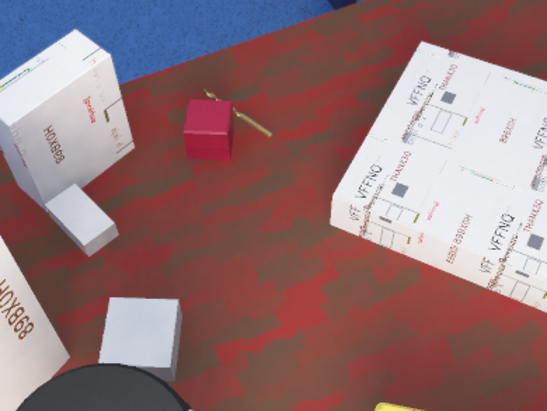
Depth reading at the block at (143, 334)?
a. 20.6 cm
b. 58.4 cm
c. 29.1 cm
d. 41.3 cm
Answer:
d
Give the depth of point (288, 338) relative to the camera.
a. 22.6 cm
b. 43.1 cm
Answer:
b
What depth would a depth sensor at the camera report for the box at (59, 118)?
a. 25.5 cm
b. 44.0 cm
Answer:
b
